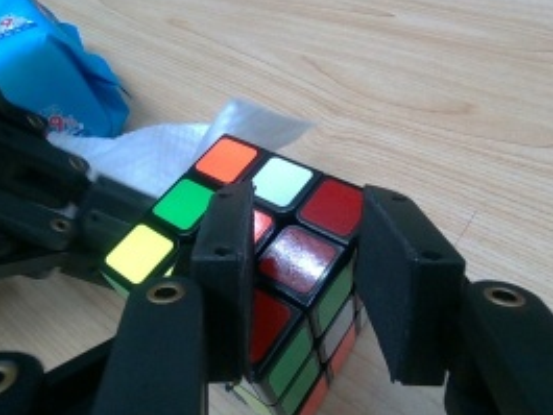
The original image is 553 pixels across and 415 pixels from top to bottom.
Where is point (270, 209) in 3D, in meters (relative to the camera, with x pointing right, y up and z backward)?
(-0.001, 0.000, -0.101)

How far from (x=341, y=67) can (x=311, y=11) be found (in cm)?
6.8

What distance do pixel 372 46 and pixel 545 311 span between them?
0.22 m

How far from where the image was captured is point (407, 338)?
76mm

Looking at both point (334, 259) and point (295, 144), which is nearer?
point (334, 259)

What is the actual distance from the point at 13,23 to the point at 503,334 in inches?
8.78

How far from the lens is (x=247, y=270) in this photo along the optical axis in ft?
0.24

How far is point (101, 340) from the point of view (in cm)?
16.7

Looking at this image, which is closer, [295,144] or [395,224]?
[395,224]

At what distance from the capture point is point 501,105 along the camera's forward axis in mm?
209

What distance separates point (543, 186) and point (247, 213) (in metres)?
0.14

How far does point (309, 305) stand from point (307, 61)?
0.20 m

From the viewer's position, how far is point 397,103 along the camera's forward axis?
22.2 centimetres

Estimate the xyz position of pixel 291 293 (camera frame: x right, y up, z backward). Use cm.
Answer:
(0.3, -1.7, -9.0)

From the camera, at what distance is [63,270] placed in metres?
0.14

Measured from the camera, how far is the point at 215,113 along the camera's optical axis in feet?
0.79

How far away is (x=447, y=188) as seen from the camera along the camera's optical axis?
18.5cm

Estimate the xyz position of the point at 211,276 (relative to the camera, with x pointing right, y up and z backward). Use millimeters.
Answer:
(-10, -11, -70)

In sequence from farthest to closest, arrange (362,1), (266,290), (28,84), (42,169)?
(362,1) > (28,84) > (42,169) > (266,290)

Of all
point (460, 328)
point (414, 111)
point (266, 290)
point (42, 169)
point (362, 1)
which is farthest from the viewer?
point (362, 1)

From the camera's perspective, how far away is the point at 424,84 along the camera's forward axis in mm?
228

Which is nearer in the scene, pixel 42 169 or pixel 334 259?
pixel 334 259

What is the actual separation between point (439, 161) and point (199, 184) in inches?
4.73
